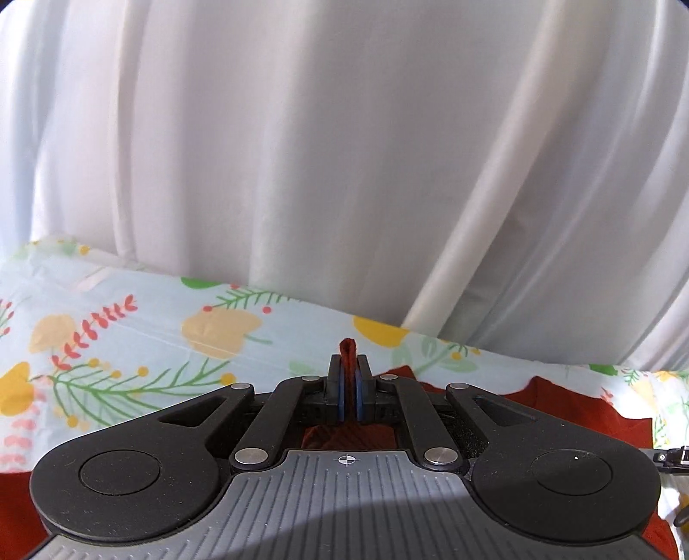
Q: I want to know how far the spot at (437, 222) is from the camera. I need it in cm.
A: 31.4 centimetres
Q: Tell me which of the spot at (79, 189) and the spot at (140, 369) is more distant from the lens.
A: The spot at (79, 189)
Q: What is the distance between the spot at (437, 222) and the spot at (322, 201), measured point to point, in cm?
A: 11.7 centimetres
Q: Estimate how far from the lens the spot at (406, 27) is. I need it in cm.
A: 20.6 centimetres
